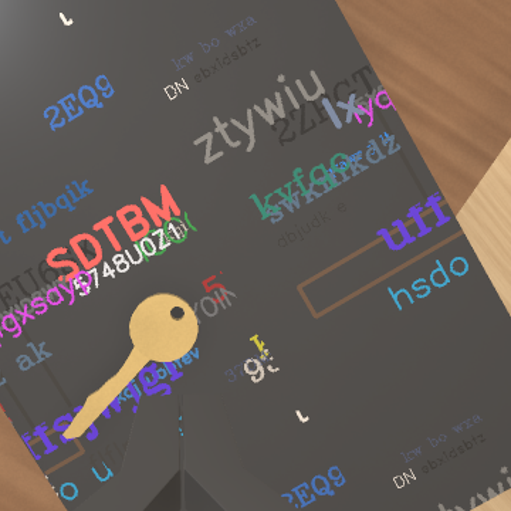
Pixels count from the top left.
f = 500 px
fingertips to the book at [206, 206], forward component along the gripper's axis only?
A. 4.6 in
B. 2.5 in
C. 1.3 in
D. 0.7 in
B
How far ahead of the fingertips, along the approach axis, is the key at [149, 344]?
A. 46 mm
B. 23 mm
A
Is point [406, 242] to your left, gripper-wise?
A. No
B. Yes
A
